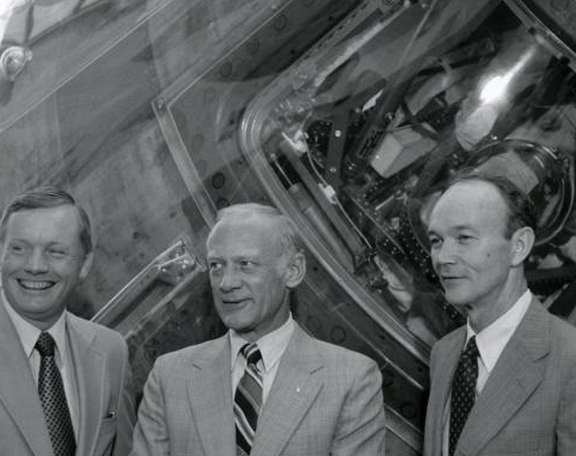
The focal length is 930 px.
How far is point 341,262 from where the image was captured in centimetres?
196

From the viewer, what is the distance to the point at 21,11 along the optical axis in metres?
2.31

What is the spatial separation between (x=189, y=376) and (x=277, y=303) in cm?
23

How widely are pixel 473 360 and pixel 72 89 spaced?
41.2 inches

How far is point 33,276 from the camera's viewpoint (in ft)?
5.84

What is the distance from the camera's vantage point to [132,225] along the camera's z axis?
2007 mm

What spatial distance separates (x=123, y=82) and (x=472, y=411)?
1.00 metres

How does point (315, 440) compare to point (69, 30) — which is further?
point (69, 30)

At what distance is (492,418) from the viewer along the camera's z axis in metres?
1.75

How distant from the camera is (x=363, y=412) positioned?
177 centimetres

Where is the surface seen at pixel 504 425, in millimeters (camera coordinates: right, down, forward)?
(401, 367, 1735)

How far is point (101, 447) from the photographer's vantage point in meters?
1.82

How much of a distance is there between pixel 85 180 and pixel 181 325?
384 mm

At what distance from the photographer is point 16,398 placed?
5.67 feet

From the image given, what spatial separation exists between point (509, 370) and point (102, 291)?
34.7 inches

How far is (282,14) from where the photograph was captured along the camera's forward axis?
6.50 ft

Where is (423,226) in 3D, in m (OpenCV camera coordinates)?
(0.28, 0.00, 1.95)

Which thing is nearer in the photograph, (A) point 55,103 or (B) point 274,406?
(B) point 274,406

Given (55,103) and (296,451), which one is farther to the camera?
(55,103)

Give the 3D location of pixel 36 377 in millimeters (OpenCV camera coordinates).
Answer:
(-495, 294, 1812)

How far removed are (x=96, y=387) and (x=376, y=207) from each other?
26.9 inches
